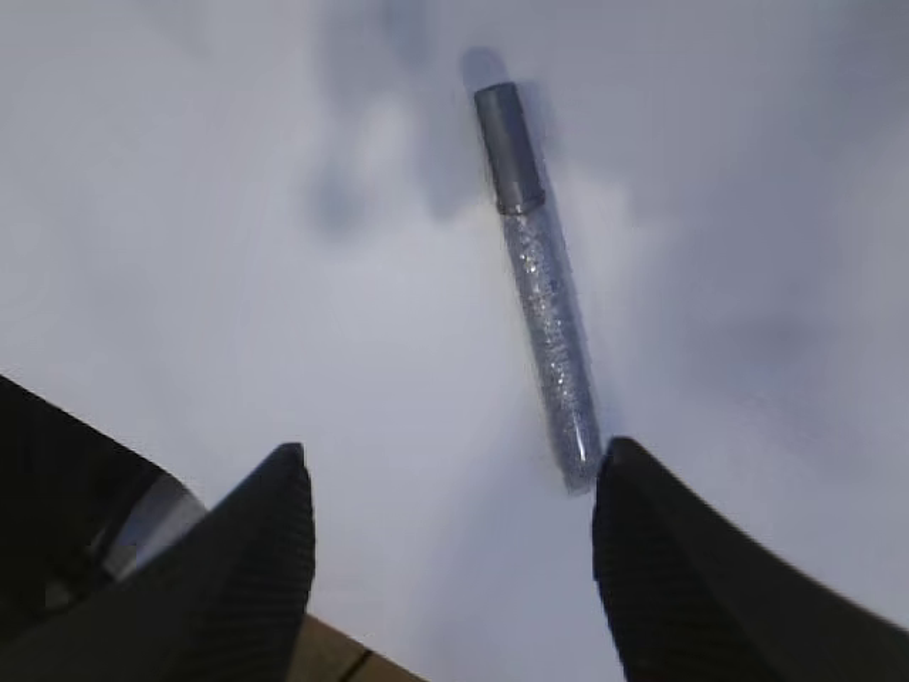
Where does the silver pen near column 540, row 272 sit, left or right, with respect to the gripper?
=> right
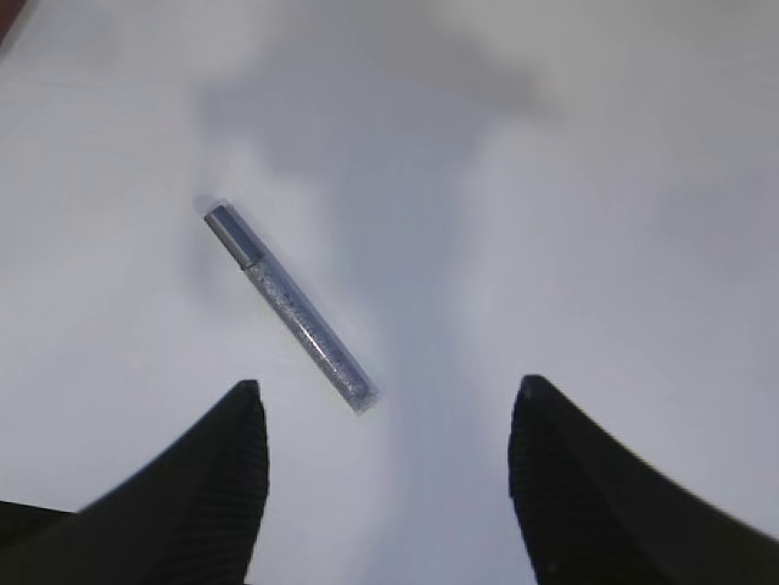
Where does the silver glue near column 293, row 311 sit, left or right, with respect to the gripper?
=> left
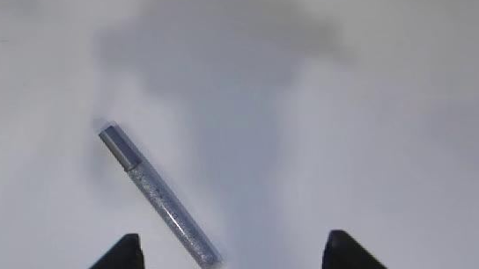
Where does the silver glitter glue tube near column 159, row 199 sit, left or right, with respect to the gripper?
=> left
